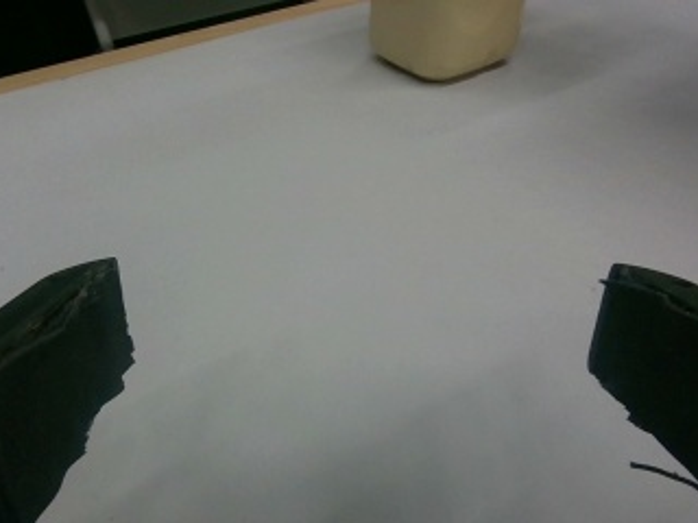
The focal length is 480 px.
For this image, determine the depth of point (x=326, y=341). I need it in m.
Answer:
0.169 metres
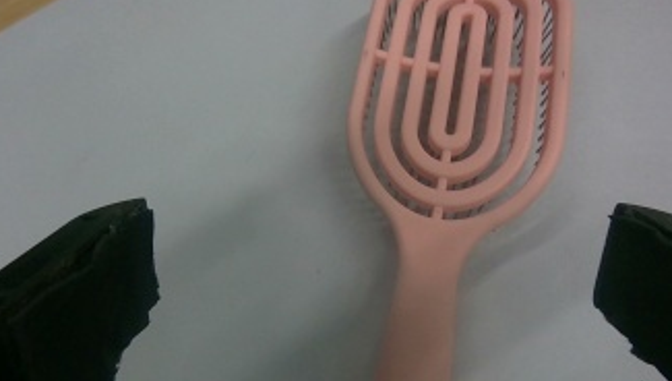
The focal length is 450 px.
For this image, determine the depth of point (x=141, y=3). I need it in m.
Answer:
0.238 metres
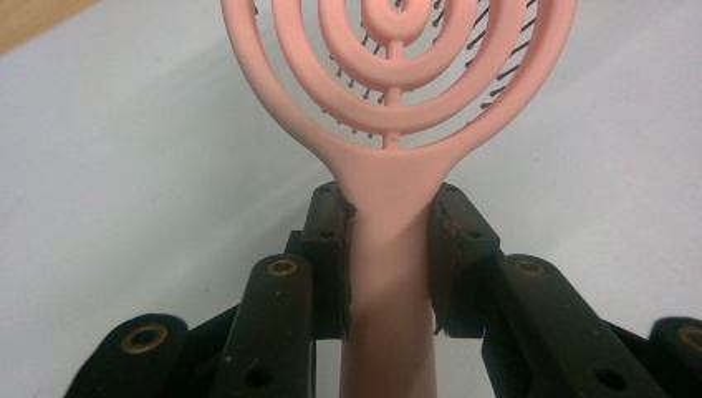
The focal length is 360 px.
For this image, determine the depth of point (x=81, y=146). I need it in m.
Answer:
0.207 metres
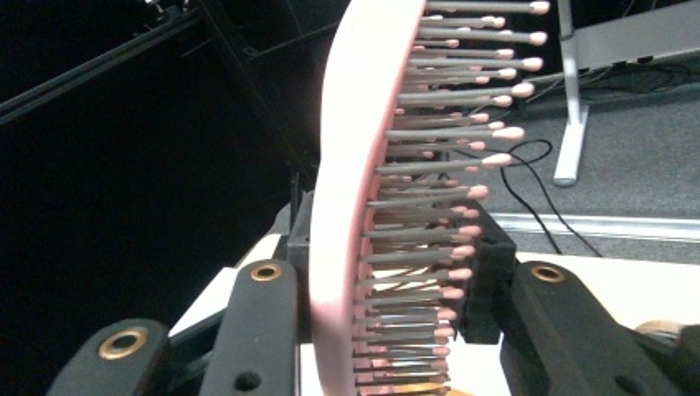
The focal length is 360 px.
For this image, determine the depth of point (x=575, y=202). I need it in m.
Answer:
1.153 metres
